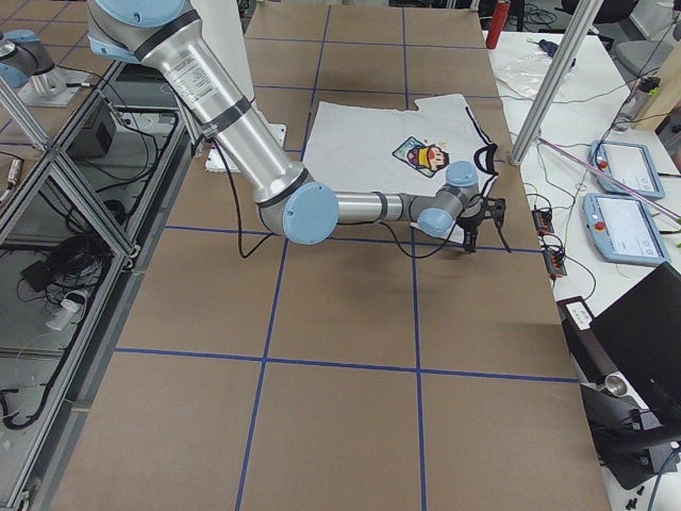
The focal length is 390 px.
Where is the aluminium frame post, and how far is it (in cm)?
(583, 16), 101.1 cm
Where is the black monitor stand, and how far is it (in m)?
(625, 431), 0.978 m
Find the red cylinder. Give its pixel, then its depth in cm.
(500, 16), 197.9 cm
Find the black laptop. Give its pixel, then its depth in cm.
(638, 334), 87.8 cm
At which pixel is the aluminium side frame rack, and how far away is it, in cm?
(78, 200), 173.3 cm
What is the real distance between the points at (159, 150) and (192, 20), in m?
2.130
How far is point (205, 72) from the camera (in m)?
0.599
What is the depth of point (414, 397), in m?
0.967
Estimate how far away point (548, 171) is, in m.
1.567
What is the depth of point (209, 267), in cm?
118.3
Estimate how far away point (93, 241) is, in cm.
204.9
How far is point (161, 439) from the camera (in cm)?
91.3
